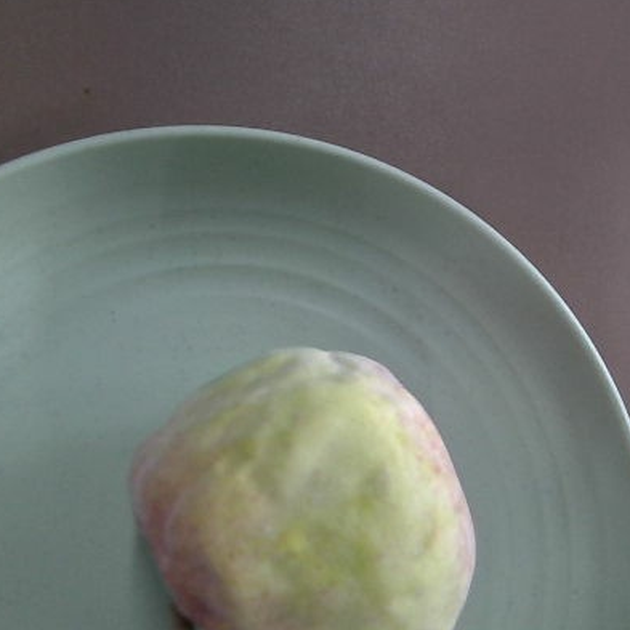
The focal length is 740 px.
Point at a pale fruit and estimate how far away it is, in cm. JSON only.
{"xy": [303, 510], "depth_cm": 13.8}
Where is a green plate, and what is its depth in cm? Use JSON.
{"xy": [103, 273], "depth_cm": 19.9}
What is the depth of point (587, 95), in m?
0.240
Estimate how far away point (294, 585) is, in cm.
13.6
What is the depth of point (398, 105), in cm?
22.9
